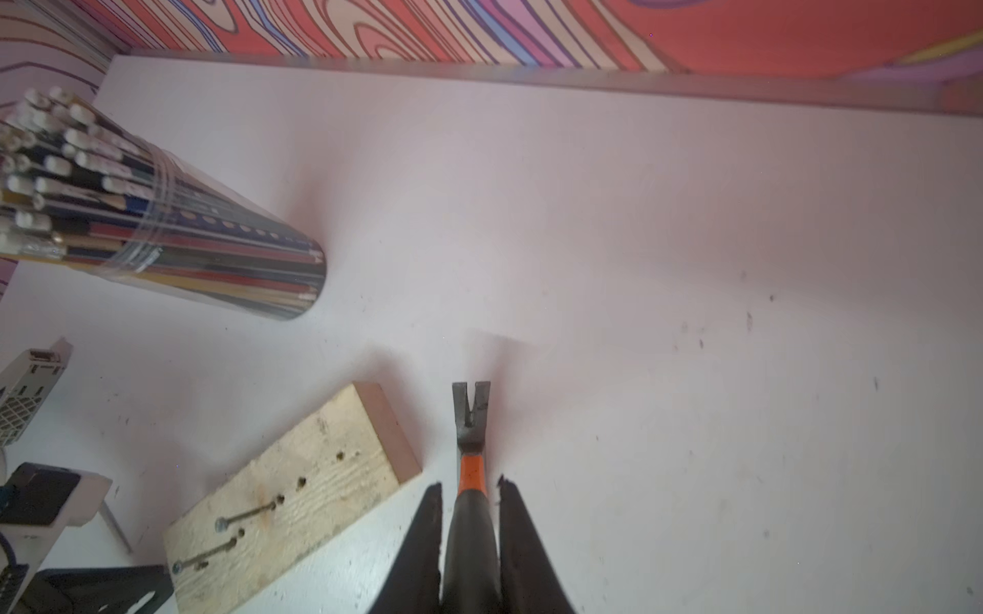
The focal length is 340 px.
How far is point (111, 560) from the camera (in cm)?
33.1
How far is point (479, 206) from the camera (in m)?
0.31
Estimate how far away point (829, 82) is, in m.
0.27
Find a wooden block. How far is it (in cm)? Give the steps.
Position in the image: (343, 461)
Endpoints: (175, 588), (395, 420)
Apparent span = sqrt((395 - 175)**2 + (588 - 420)**2) = 277 px
Actual span ~ 20.6 cm
Depth = focal length * actual span / apparent span = 340 * 20.6 / 277 = 25.3 cm
